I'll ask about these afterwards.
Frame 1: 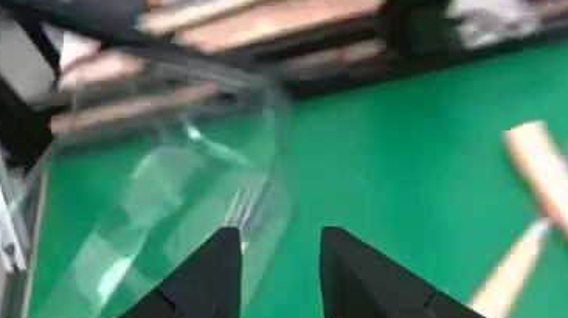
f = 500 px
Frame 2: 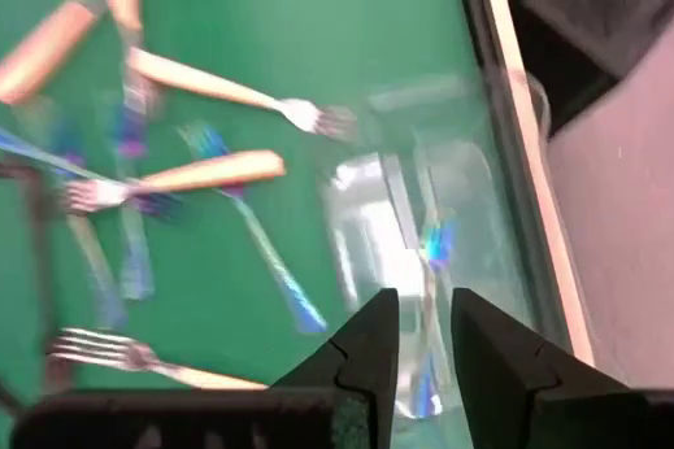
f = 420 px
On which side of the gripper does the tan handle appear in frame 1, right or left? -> right
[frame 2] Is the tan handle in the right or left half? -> left
